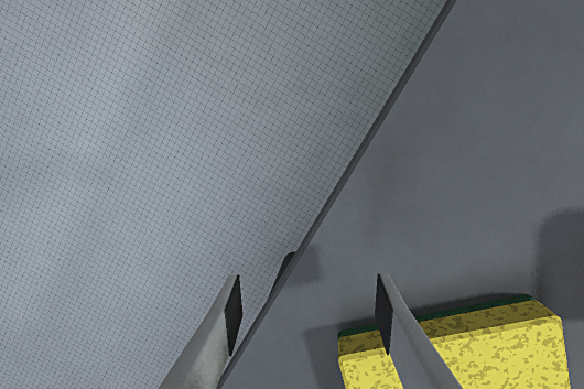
<question>Side offset from my fingertips to the sponge at (x=488, y=365)? Reply in plain English.</question>
<answer>90 mm right or so.</answer>
<question>How far should the end effector advance along its axis to be level with the surface at (x=358, y=330)? Reply in plain English.</question>
<answer>About 28 mm, forward only.</answer>
<question>Which side of the fingers is the surface at (x=358, y=330) on, and how far over? Reply in plain English.</question>
<answer>From here, 29 mm right.</answer>
<question>please estimate depth for the sponge at (x=488, y=365)
Reply in plain English.</question>
<answer>About 168 mm.</answer>
<question>in the cam frame, jaws up or down toward the sponge at (x=488, y=365)
Reply in plain English.</question>
<answer>Down, in the image.</answer>
